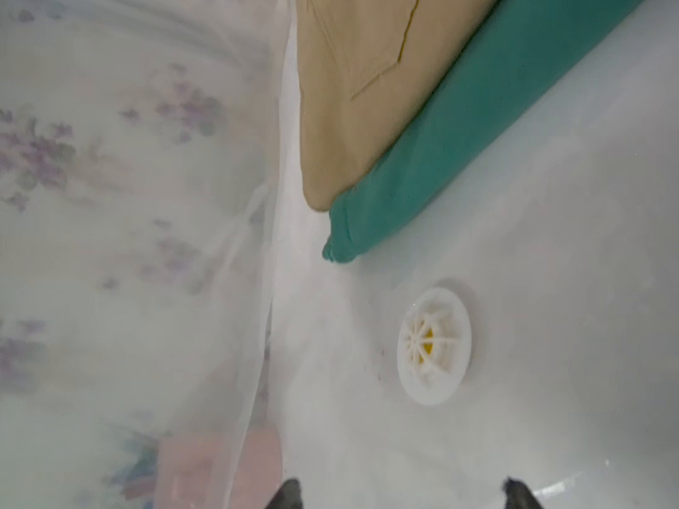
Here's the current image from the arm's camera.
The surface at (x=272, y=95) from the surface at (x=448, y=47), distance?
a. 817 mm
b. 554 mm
b
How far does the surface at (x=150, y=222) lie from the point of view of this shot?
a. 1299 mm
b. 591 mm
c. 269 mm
b
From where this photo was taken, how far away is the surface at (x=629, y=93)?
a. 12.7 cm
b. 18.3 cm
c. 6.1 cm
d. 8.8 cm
a
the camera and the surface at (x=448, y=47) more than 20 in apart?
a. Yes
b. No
b
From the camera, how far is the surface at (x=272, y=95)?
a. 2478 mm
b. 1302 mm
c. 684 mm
c
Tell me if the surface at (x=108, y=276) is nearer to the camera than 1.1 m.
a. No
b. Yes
b
